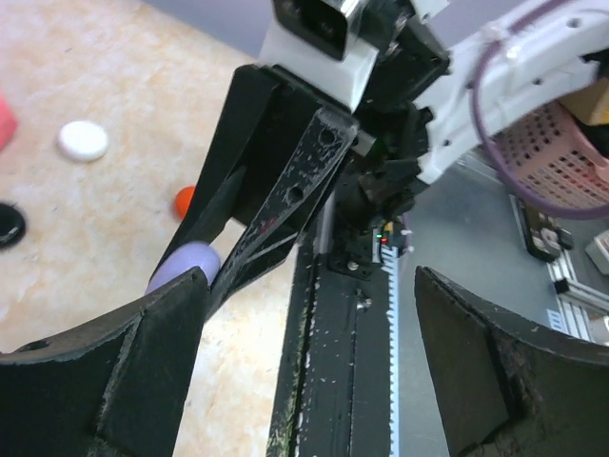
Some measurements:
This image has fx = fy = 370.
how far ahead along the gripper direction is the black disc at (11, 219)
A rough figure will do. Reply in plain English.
Around 14 cm to go.
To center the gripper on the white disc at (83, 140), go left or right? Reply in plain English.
Left, that's it.
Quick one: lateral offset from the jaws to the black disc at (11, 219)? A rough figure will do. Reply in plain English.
That's 28 cm left.
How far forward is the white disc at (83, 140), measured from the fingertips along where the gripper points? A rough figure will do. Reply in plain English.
Roughly 25 cm ahead of the tips.
